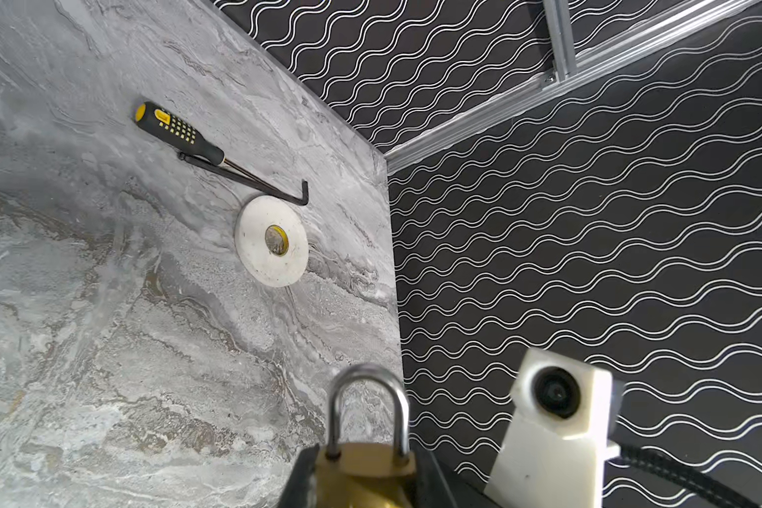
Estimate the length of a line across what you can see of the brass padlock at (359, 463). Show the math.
Real size ≈ 2.4 cm
Opposite edges: (316, 462), (415, 465)
Size in the image = √((415 - 316)² + (465 - 462)²) = 99 px
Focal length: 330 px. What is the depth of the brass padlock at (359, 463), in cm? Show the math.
Depth = focal length · real size / size in the image = 330 · 2.4 / 99 = 8.0 cm
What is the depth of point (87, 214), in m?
0.297
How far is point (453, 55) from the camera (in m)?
0.606
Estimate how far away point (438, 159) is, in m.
0.794
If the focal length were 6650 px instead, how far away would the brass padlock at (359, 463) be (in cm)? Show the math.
Depth = focal length · real size / size in the image = 6650 · 2.4 / 99 = 161.2 cm
